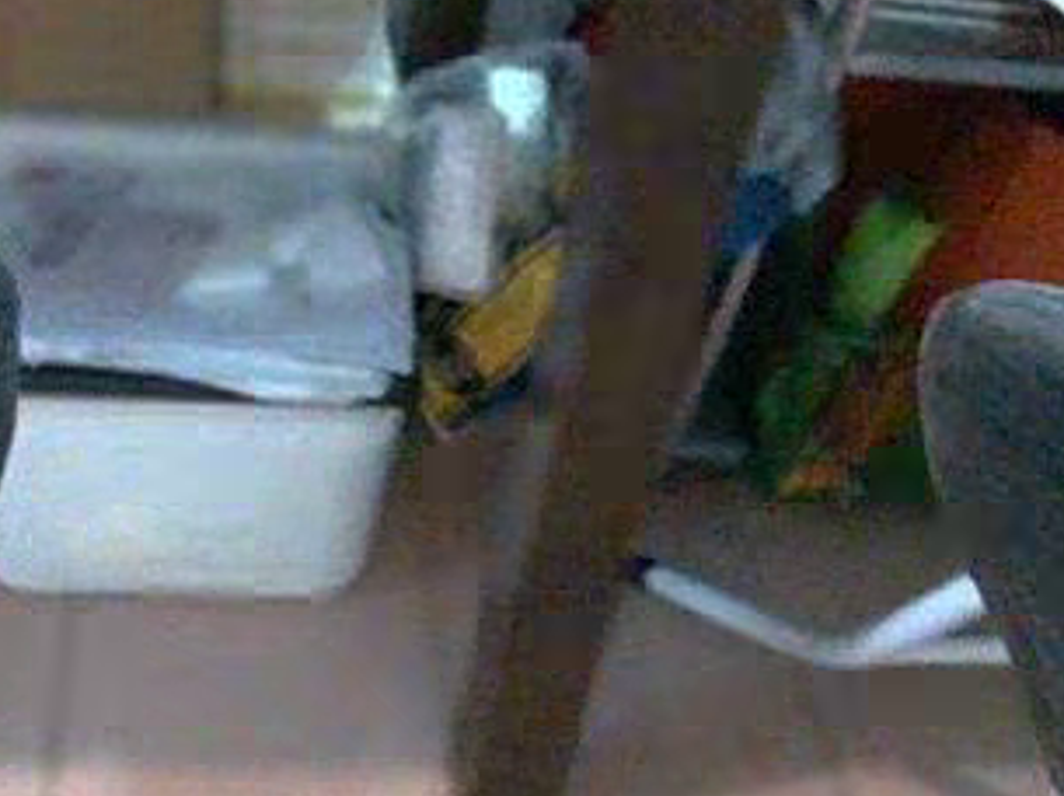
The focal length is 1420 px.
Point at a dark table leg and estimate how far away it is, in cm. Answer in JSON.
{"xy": [682, 85], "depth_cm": 63.5}
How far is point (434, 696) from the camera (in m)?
1.03
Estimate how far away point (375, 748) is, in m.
0.99
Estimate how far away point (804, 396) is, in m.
1.13
